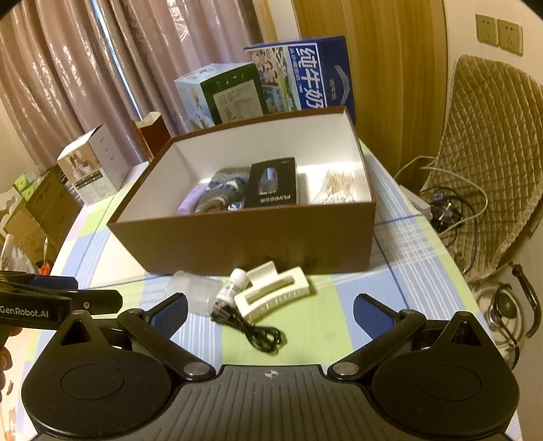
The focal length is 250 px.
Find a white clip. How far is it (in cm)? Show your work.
Location: (272, 290)
Edge pixels: (236, 304), (302, 270)
Span in the image = √((302 - 236)² + (304 - 270)²) = 74 px
Physical span ≈ 8.7 cm
Depth = focal length · physical span / span in the image = 250 · 8.7 / 74 = 29.4 cm
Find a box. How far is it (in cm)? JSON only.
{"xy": [321, 237], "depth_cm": 26.2}
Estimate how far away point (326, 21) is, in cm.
46.6
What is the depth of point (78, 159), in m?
0.513
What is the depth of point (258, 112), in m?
0.505
